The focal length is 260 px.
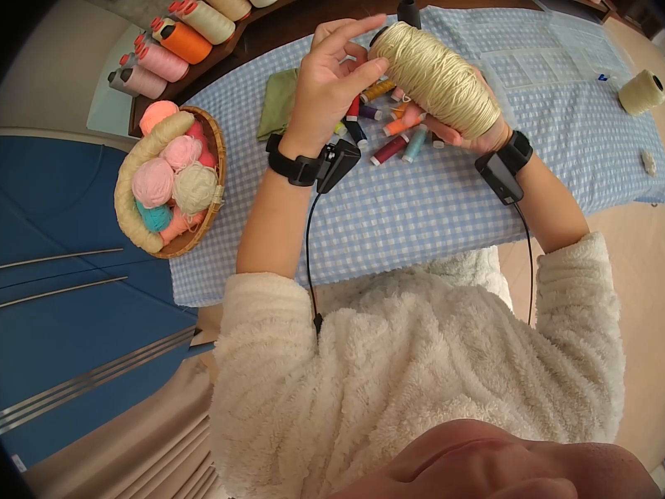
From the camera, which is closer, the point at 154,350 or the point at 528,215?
the point at 528,215

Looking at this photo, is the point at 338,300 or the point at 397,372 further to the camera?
the point at 338,300

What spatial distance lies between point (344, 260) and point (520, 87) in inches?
16.25

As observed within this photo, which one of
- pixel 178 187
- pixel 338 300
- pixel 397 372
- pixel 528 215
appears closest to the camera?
pixel 397 372

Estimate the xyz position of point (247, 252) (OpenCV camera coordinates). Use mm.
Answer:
(-109, 4, 316)

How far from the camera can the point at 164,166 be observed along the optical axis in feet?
1.07

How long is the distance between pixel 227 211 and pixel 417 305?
35.8 cm

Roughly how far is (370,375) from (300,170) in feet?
0.69

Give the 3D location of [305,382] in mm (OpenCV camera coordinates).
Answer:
(-24, 114, 198)

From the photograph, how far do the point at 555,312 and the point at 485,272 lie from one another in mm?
281

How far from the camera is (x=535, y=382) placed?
15.0cm

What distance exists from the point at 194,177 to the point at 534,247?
1.662 ft

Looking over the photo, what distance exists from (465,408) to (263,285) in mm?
247

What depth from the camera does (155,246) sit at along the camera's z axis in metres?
0.40

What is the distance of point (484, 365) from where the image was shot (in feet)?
0.65

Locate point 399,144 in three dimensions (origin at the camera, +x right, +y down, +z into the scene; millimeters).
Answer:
(91, -147, 327)

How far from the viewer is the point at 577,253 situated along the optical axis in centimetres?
20.2

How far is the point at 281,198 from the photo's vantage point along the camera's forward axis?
0.886ft

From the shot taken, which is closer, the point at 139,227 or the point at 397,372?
the point at 397,372

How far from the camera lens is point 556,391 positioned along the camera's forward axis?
0.13 m

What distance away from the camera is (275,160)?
0.823ft

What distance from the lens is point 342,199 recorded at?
37.1cm

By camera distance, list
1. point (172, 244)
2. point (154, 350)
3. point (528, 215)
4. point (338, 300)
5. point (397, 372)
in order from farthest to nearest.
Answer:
point (154, 350) > point (338, 300) > point (172, 244) > point (528, 215) > point (397, 372)
